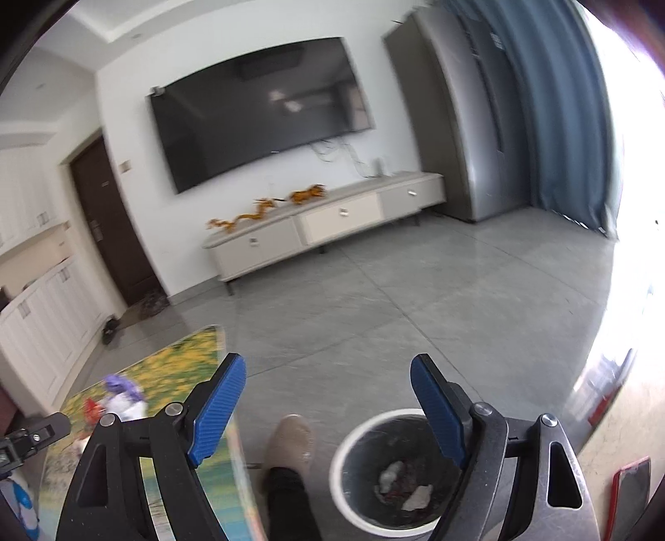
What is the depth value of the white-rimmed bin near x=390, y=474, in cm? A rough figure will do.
47
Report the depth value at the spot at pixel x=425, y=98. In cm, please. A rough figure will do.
142
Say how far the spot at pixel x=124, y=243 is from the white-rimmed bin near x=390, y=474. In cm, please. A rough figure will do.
298
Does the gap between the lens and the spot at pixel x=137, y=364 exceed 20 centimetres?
Yes.
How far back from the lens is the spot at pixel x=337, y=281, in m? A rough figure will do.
1.49
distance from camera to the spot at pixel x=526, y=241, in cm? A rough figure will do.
126
